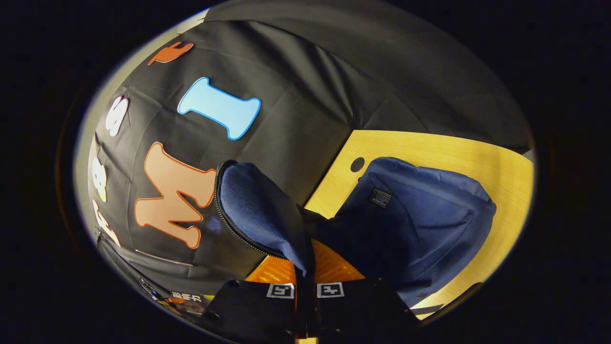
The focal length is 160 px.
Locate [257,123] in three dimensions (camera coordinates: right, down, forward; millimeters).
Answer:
(-172, -212, 500)

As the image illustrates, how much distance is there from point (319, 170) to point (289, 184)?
143 mm

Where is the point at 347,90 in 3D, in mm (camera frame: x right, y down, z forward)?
(205, -472, 609)

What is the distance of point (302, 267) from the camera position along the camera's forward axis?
0.272ft

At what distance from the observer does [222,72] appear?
0.398m

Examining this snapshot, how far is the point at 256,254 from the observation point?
591 millimetres

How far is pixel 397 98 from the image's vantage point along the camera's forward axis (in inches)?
23.18

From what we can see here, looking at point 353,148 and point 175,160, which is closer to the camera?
point 175,160

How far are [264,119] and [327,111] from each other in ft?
0.930

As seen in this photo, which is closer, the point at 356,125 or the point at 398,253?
the point at 398,253

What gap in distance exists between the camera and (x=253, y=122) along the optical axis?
49.3 cm

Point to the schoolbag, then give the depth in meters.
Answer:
(420, 215), 0.181 meters

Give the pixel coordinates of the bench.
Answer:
(453, 153)

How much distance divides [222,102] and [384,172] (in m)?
0.565

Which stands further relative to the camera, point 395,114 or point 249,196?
point 395,114

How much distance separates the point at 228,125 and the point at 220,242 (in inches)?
20.51

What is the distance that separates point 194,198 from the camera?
0.432 meters

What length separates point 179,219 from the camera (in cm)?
40.2

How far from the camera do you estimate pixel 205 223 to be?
462mm
